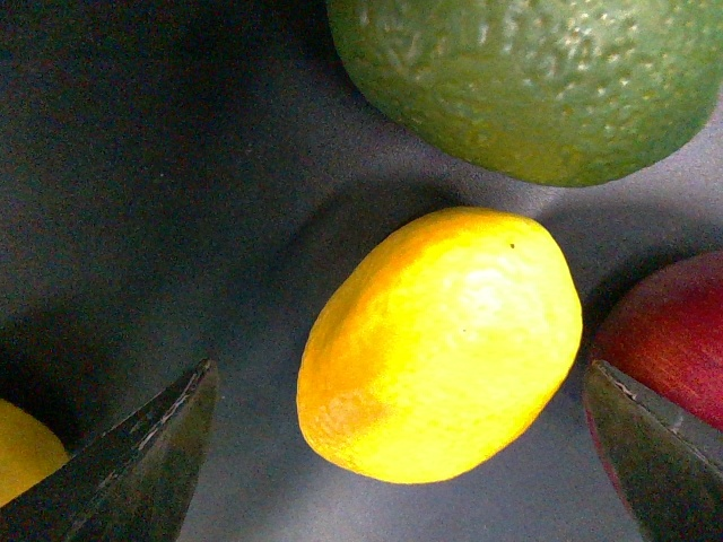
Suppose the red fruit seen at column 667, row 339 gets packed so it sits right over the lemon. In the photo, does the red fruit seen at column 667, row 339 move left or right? left
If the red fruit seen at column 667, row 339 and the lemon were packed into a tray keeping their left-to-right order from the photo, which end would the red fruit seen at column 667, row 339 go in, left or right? right
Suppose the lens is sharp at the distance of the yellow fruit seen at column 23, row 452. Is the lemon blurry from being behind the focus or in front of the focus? in front of the focus
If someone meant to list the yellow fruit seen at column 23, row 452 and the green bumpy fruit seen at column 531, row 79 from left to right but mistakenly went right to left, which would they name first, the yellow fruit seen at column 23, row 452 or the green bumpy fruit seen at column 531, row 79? the green bumpy fruit
